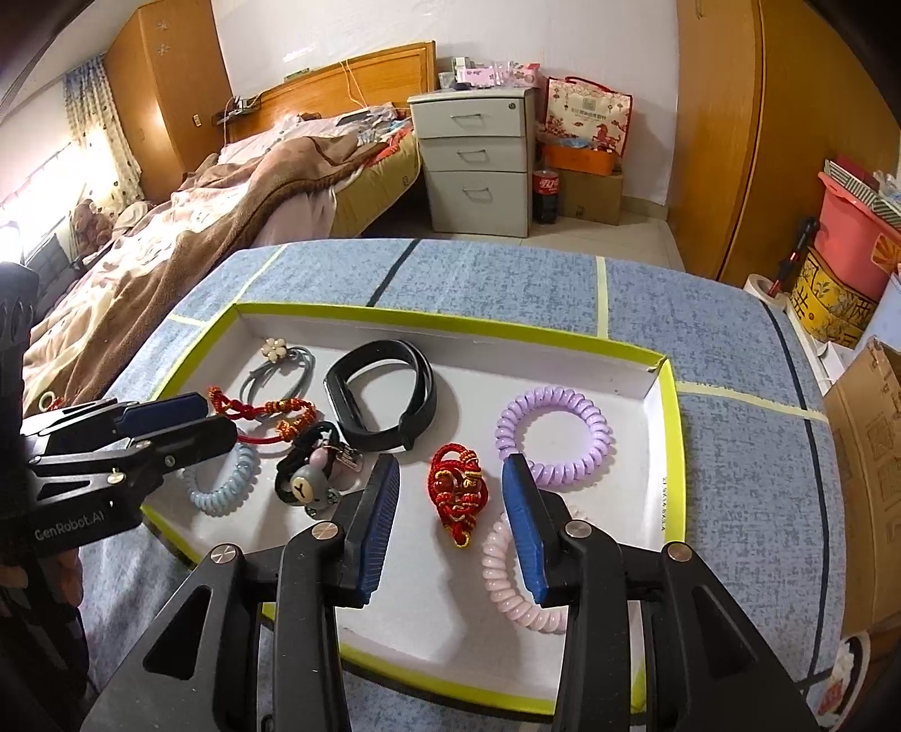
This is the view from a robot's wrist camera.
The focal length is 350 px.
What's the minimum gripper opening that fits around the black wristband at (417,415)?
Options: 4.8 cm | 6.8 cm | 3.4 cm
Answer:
4.8 cm
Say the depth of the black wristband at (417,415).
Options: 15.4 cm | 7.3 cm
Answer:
15.4 cm
